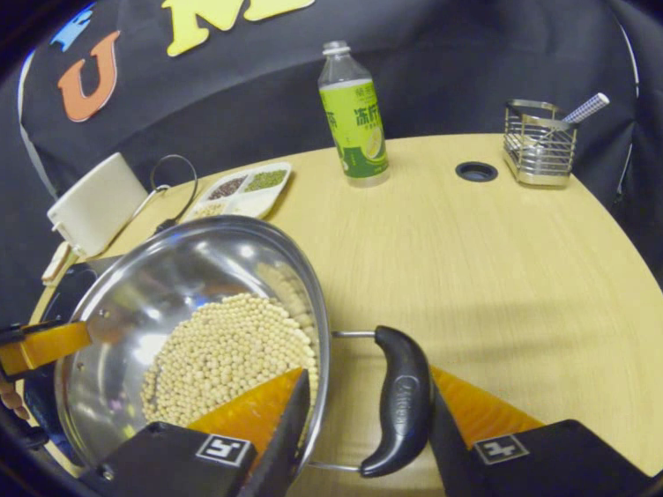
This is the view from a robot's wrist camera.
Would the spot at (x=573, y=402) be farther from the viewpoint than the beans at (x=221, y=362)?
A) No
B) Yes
A)
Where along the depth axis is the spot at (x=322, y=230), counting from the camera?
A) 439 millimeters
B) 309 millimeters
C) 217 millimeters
B)
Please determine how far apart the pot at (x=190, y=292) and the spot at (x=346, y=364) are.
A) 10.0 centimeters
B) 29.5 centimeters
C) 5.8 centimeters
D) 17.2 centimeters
D)
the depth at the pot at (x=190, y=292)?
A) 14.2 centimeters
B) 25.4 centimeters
B)
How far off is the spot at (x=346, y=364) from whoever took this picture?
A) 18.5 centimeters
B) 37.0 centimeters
A)
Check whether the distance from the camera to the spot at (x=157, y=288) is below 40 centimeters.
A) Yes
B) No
A)
